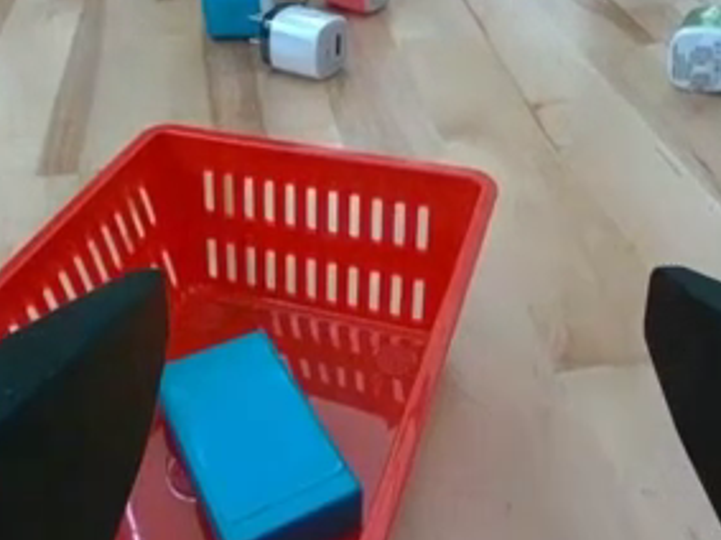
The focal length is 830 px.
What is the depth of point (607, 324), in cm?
26.4
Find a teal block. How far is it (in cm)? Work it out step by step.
Position in the image: (258, 449)
Endpoints: (187, 483), (319, 422)
Apparent span = √((319 − 187)² + (483 − 422)²) = 145 px
Real span ≈ 3.5 cm
Distance = focal length × real span / apparent span = 830 × 3.5 / 145 = 20.0 cm
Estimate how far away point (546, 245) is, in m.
0.298
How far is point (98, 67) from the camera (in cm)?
43.1
